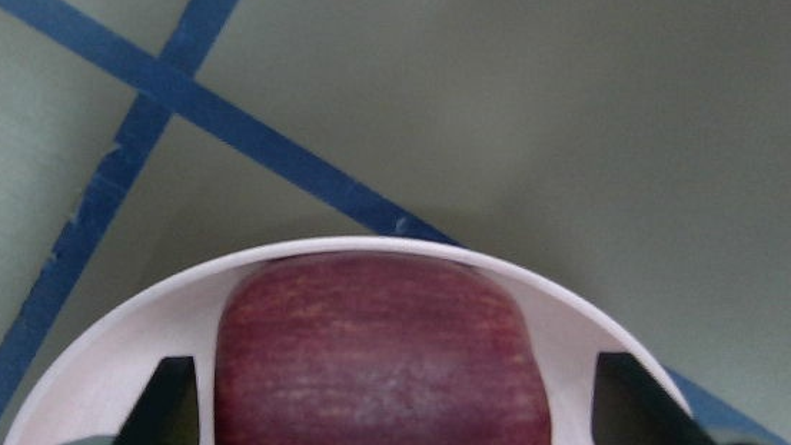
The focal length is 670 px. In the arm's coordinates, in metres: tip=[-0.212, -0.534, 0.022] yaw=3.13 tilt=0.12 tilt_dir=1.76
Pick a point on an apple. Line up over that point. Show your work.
Apple: pixel (384, 411)
Spot straight below the gripper: (393, 376)
Error right in the picture: about -0.004 m
Error up in the picture: about 0.016 m (measured in the arm's xy plane; from this camera angle, the point appears below the landing spot)
Picture right, in the arm's axes = (cos(yaw), sin(yaw)) = (cos(3.13), sin(3.13)) = (-1.000, 0.012)
Picture up, in the arm's axes = (-sin(yaw), cos(yaw)) = (-0.012, -1.000)
Move = error right * picture right + error up * picture up = -0.004 * (-1.000, 0.012) + 0.016 * (-0.012, -1.000) = (0.004, -0.016) m
Target = tip + move = (-0.212, -0.534) + (0.004, -0.016) = (-0.208, -0.550) m
Distance to move = sqrt(0.004^2 + (-0.016)^2) = 0.016 m
Already lined up (within 0.02 m)? 0.016 < 0.02, so yes
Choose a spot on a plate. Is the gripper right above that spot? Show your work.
Plate: pixel (92, 375)
Spot straight below the gripper: (393, 376)
Error right in the picture: about -0.076 m
Error up in the picture: about -0.006 m
Picture right, in the arm's axes = (cos(yaw), sin(yaw)) = (cos(3.13), sin(3.13)) = (-1.000, 0.012)
Picture up, in the arm's axes = (-sin(yaw), cos(yaw)) = (-0.012, -1.000)
Move = error right * picture right + error up * picture up = -0.076 * (-1.000, 0.012) + (-0.006) * (-0.012, -1.000) = (0.076, 0.005) m
Target = tip + move = (-0.212, -0.534) + (0.076, 0.005) = (-0.136, -0.529) m
Distance to move = sqrt(0.076^2 + 0.005^2) = 0.076 m
Lined up (within 0.02 m)? 0.076 >= 0.02, so no
